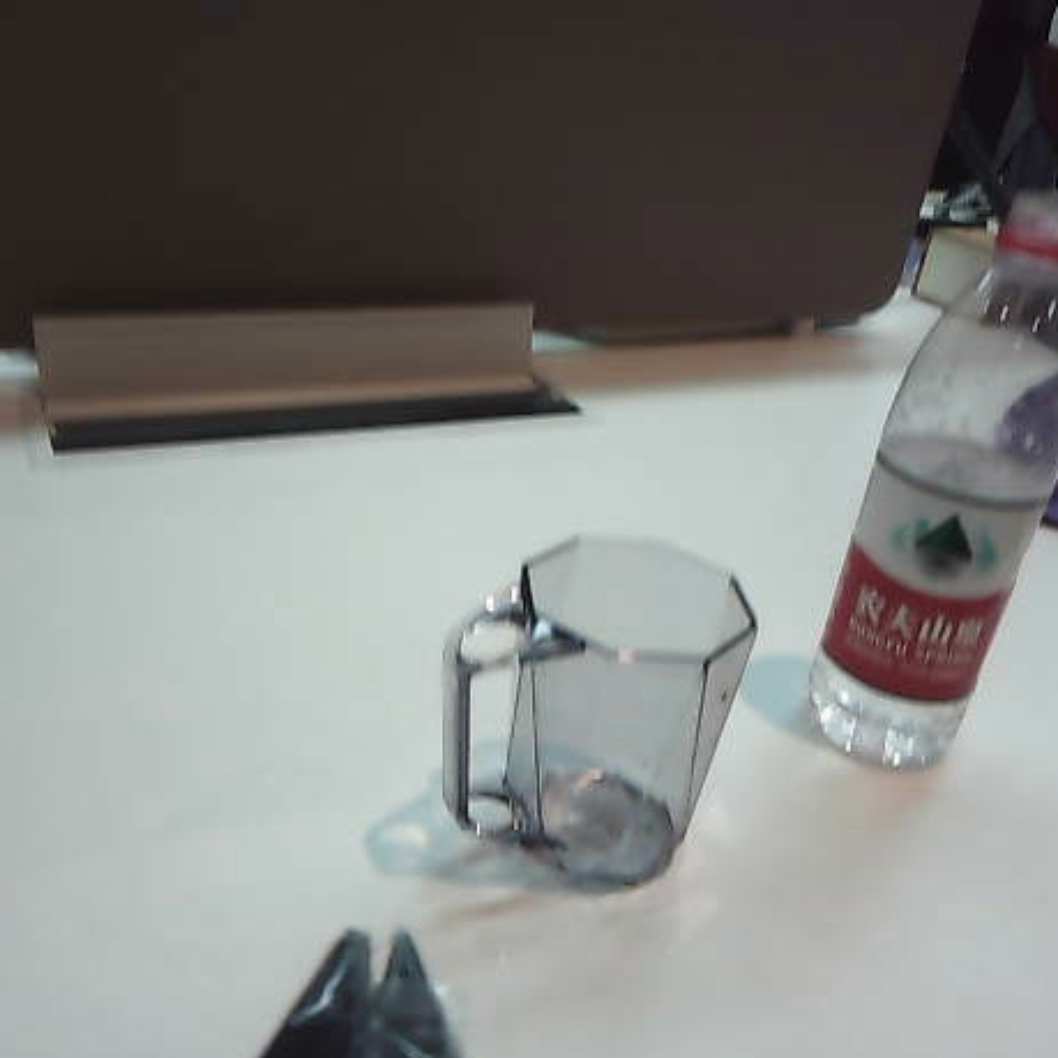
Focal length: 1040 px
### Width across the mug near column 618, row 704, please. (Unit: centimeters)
It's about 9.8 cm across.

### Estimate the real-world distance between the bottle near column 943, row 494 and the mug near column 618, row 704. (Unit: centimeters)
I get 15.9 cm.

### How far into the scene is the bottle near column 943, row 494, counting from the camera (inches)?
Somewhere near 15.4 in.

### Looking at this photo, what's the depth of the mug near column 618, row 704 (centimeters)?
Its depth is about 33.1 cm.

